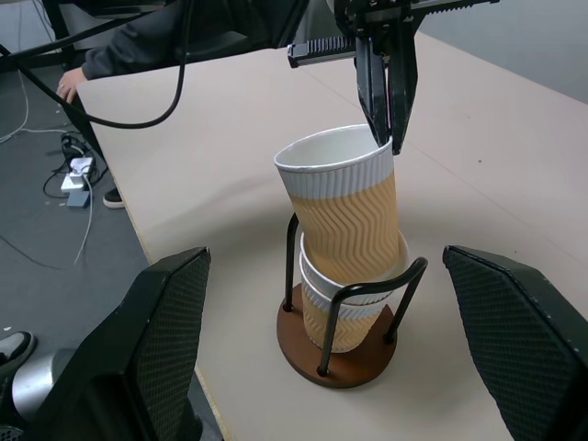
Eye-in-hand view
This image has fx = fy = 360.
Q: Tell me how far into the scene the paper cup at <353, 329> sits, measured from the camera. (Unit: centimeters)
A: 25.2
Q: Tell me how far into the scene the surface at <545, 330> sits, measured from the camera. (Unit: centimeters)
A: 6.4
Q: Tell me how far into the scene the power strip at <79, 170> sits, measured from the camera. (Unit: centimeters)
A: 155.7
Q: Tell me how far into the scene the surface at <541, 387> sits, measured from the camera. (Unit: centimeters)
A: 6.5
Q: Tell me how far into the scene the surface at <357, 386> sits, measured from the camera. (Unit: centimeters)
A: 28.0
